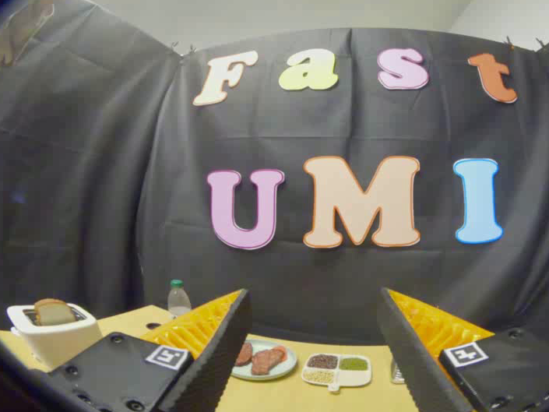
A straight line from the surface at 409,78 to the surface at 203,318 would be 943 mm long.
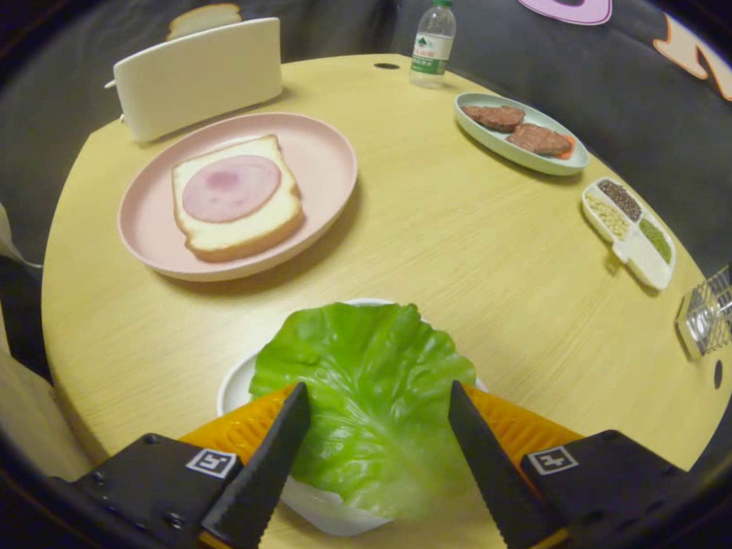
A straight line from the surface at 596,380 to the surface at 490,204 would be 212 mm long.
